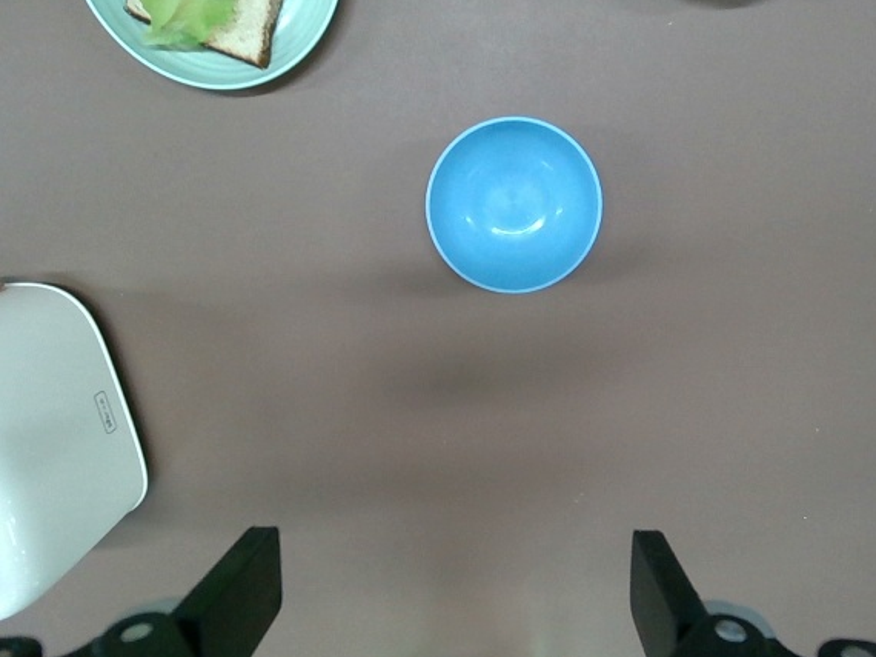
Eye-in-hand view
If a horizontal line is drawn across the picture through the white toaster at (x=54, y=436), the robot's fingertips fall below it.
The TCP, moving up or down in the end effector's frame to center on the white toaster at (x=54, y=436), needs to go 52 millimeters down.
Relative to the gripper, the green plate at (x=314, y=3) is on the left.
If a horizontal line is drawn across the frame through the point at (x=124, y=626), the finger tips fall above it.
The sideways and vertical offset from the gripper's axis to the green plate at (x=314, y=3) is 129 millimeters left and 274 millimeters up.
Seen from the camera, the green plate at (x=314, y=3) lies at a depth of 448 millimeters.
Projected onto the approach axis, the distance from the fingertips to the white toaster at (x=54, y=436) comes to 276 millimeters.
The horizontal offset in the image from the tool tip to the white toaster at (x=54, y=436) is 323 millimeters left.
